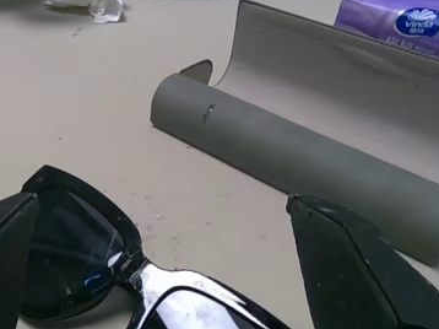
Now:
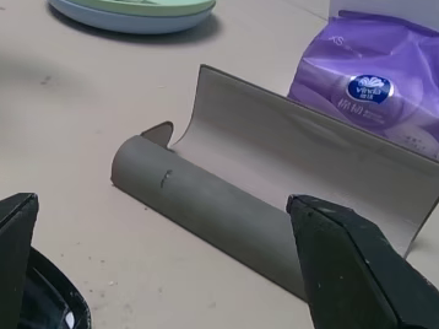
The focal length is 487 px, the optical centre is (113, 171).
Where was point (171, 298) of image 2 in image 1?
[220, 230]
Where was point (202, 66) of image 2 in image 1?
[242, 1]
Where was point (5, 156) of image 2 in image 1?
[41, 102]
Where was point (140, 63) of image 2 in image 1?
[172, 13]
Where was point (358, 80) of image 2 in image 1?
[407, 14]
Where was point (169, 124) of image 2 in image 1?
[208, 63]
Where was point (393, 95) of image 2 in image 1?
out of view
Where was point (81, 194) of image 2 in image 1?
[121, 135]
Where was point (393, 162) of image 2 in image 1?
out of view
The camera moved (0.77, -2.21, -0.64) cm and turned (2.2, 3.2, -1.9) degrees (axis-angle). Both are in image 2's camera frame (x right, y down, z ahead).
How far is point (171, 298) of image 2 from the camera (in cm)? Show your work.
Same point in image 1: (220, 230)
Lens distortion: small
With the camera's turn undone = (220, 230) rotated by (-2.2, -3.2, 1.9) degrees = (190, 251)
Parallax in y = 251 - 298 = -47 px
Pixels from centre = 251 - 171 = 80 px
Depth = (focal length * move down - pixels from centre * move ahead) / parallax = (487 * (-2.21) - 80 * (-0.64)) / (-47) = (-1076.27 - (-51.2)) / (-47) = -1025.07 / (-47) = 21.8 cm
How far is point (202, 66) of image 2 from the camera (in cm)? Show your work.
Same point in image 1: (242, 1)
Lens distortion: small
With the camera's turn undone = (242, 1) rotated by (-2.2, -3.2, 1.9) degrees = (217, 28)
Parallax in y = 28 - 66 = -38 px
Pixels from centre = 28 - 171 = -143 px
Depth = (focal length * move down - pixels from centre * move ahead) / parallax = (487 * (-2.21) - (-143) * (-0.64)) / (-38) = (-1076.27 - 91.52) / (-38) = -1167.79 / (-38) = 30.7 cm
